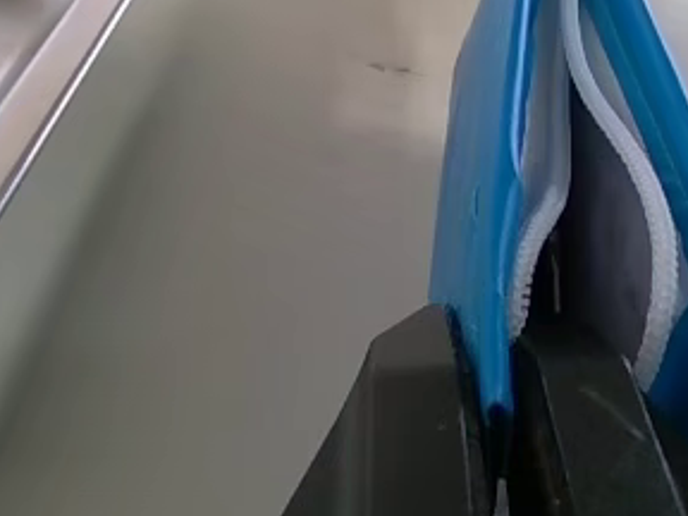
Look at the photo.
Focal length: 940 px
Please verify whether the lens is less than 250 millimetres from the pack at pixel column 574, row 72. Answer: Yes
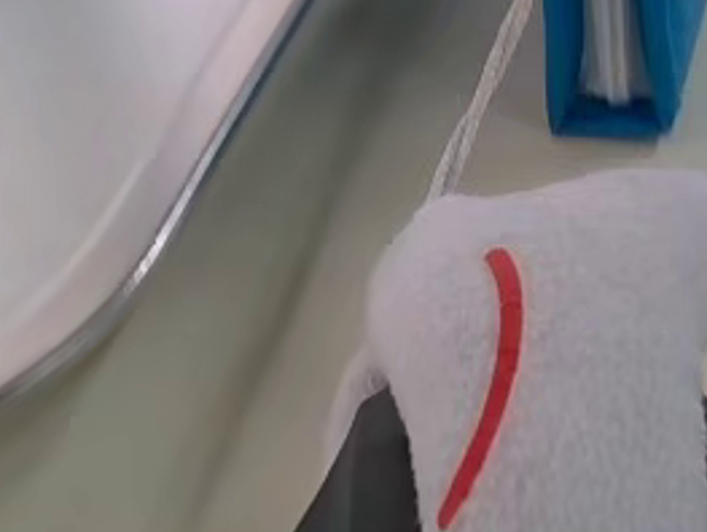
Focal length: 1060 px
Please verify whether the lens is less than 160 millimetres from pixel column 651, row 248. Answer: Yes
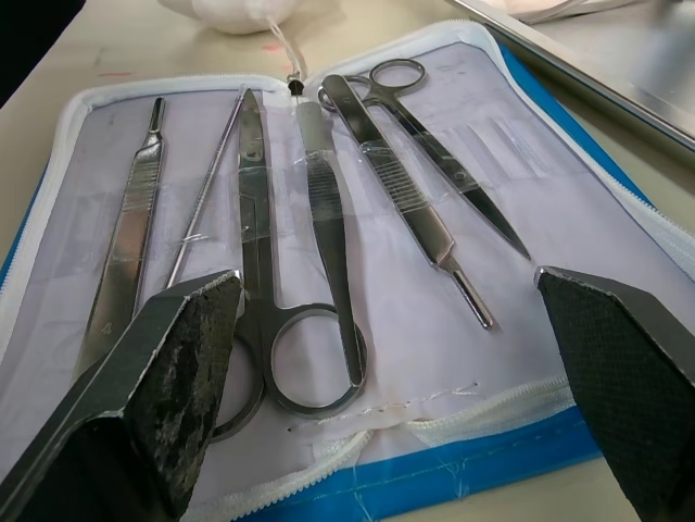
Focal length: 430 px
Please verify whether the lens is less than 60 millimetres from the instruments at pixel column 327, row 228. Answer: No
